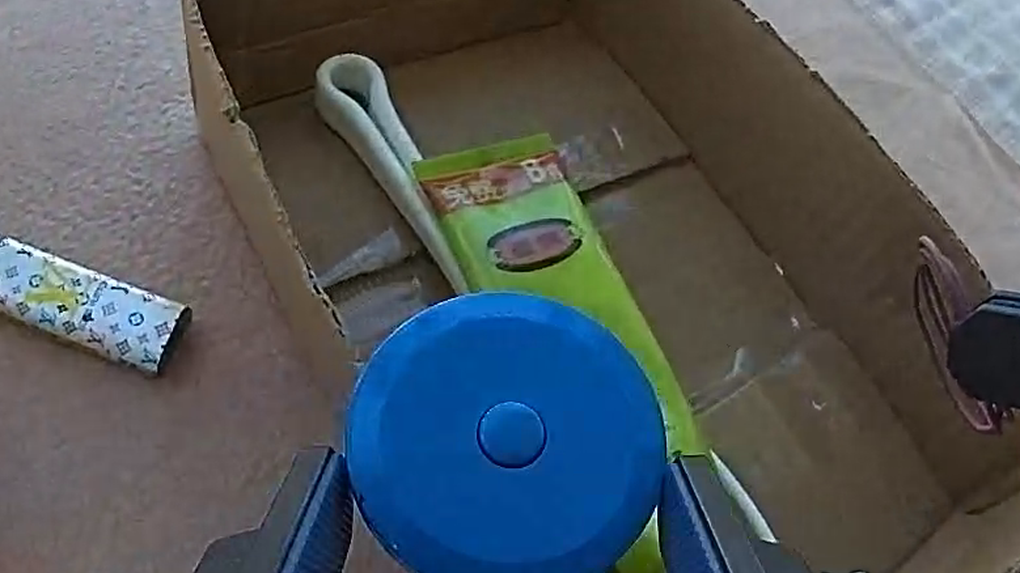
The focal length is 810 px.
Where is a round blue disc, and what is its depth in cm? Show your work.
Location: (503, 424)
Edges: (346, 447), (664, 447)
Apparent size = 664 - 346 = 318 px
Actual size ≈ 4.8 cm
Distance = focal length * actual size / apparent size = 810 * 4.8 / 318 = 12.2 cm
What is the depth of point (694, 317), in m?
0.259
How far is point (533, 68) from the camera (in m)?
0.307
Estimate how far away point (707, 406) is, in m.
0.240
